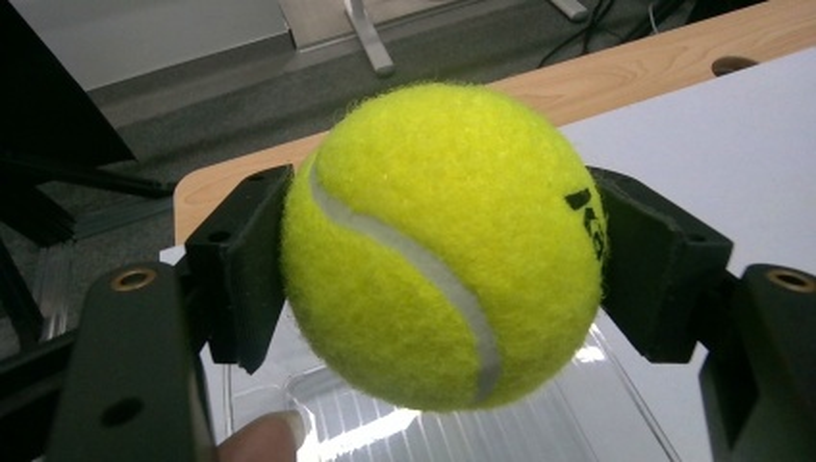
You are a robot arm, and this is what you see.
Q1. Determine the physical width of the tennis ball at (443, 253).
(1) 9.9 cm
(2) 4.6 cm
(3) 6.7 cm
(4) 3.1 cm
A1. 3

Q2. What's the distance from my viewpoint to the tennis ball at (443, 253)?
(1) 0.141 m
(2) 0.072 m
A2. 2

